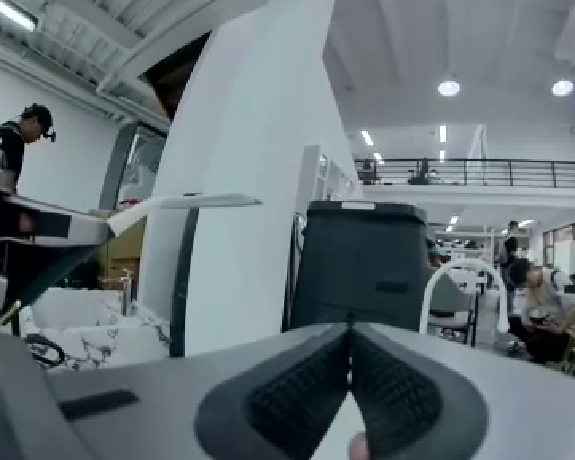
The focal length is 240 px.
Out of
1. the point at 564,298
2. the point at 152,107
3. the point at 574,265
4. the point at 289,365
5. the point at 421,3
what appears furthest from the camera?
the point at 574,265

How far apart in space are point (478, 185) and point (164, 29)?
247.71 inches

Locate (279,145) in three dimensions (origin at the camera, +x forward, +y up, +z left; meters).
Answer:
(0.793, 0.282, 0.034)

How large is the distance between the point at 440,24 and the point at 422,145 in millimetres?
3130

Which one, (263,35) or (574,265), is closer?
(263,35)

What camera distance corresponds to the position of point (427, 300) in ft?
1.631

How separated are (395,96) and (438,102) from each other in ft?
3.691

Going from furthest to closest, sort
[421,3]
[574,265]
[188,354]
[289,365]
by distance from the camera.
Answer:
1. [574,265]
2. [421,3]
3. [188,354]
4. [289,365]

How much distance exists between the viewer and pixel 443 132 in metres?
4.996

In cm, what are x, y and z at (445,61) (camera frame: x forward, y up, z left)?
(370.4, 370.9, -325.8)

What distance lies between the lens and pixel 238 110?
78.4 centimetres

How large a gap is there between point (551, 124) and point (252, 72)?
23.978 ft

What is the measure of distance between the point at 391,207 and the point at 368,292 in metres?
0.331

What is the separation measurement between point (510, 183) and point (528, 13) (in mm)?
3825

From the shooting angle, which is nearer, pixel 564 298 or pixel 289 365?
pixel 289 365

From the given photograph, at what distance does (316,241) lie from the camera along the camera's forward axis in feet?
3.270

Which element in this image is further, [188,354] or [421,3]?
[421,3]

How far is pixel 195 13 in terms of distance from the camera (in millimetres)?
1386

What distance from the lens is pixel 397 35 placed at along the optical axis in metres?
3.656

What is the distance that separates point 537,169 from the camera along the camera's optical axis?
3.633 meters

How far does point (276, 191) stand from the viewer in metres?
0.804

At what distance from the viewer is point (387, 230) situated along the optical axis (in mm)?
862

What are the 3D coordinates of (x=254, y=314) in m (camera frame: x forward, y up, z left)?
(0.743, -0.255, 0.106)
